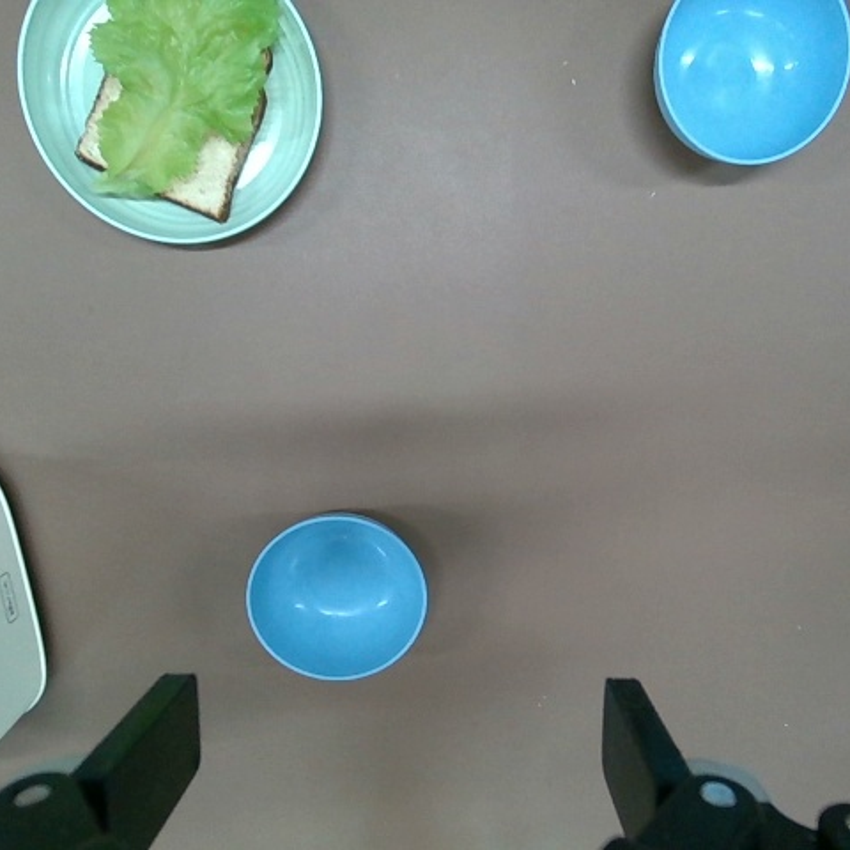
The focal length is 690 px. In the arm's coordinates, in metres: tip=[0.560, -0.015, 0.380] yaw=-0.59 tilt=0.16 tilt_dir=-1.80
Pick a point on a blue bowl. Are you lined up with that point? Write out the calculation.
Blue bowl: at (339, 588)
Where the gripper would land: (406, 394)
Offset right in the image ≈ -0.059 m
Offset up in the image ≈ -0.158 m
Image right, in the arm's axes = (cos(yaw), sin(yaw)) = (cos(-0.59), sin(-0.59)) = (0.831, -0.556)
Image up, in the arm's axes = (-sin(yaw), cos(yaw)) = (0.556, 0.831)
Move = offset right × image right + offset up × image up = -0.059 × (0.831, -0.556) + (-0.158) × (0.556, 0.831) = (-0.137, -0.098) m
New position = tip + move = (0.560, -0.015) + (-0.137, -0.098) = (0.423, -0.113) m
Distance to move = √((-0.137)² + (-0.098)²) = 0.168 m
Lined up (within 0.02 m)? 0.168 ≥ 0.02, so no
